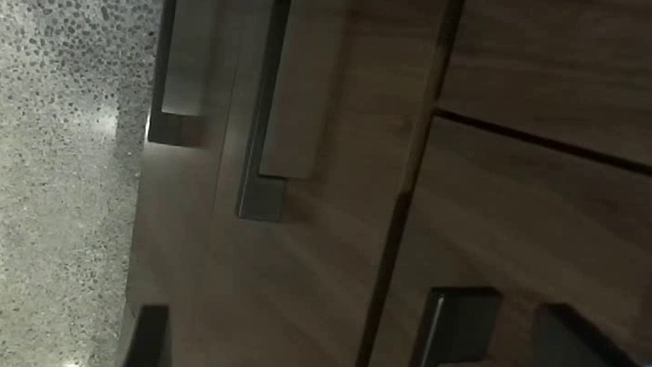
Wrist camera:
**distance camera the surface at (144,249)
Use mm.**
867 mm

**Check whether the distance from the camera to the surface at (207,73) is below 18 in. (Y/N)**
N

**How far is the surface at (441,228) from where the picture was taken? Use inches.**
13.8 in

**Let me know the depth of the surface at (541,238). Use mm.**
295 mm

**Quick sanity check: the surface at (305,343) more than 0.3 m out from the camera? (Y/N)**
Y

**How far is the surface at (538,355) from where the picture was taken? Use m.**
0.164 m

